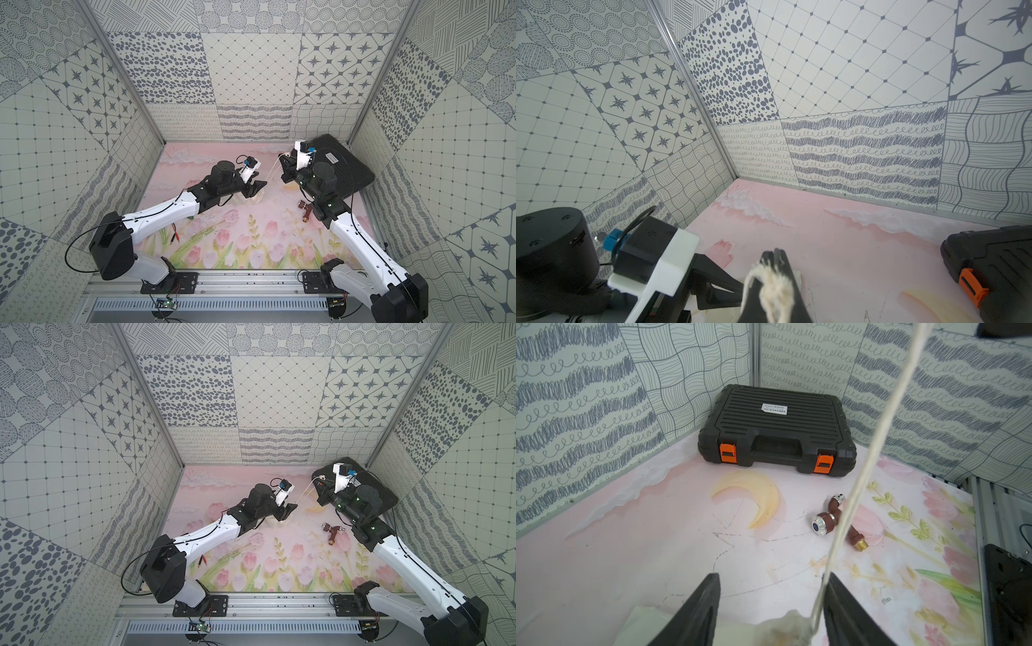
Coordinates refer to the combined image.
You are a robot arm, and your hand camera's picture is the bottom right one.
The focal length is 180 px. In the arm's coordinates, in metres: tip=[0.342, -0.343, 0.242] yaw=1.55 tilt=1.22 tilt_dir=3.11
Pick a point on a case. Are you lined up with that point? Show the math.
Case: at (781, 426)
Going straight down, the gripper lands at: (768, 633)
Offset right in the picture ~ 0.029 m
Offset up in the picture ~ 0.367 m
Picture right, in the arm's axes = (cos(yaw), sin(yaw)) = (cos(1.55), sin(1.55)) = (0.021, 1.000)
Picture up, in the arm's axes = (-sin(yaw), cos(yaw)) = (-1.000, 0.021)
Move = offset right * picture right + offset up * picture up = 0.029 * (0.021, 1.000) + 0.367 * (-1.000, 0.021) = (-0.366, 0.037) m
New position = tip + move = (0.342, -0.343) + (-0.366, 0.037) = (-0.024, -0.306) m
Distance to move = sqrt((-0.366)**2 + 0.037**2) = 0.368 m
Lined up (within 0.02 m)? 0.368 >= 0.02, so no
